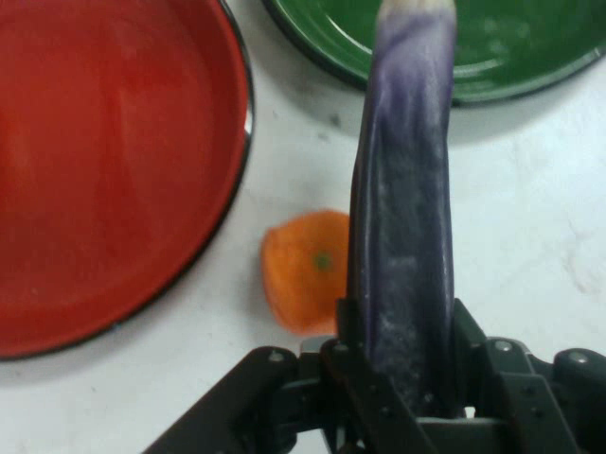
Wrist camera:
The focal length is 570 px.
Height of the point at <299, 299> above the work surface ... 5 cm
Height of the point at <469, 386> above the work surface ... 15 cm
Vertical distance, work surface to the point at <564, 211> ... 0 cm
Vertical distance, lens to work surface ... 30 cm
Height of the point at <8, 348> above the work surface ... 4 cm
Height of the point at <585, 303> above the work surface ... 0 cm
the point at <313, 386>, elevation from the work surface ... 16 cm
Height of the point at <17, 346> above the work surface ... 4 cm
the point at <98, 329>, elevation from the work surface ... 4 cm
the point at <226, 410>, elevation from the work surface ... 19 cm
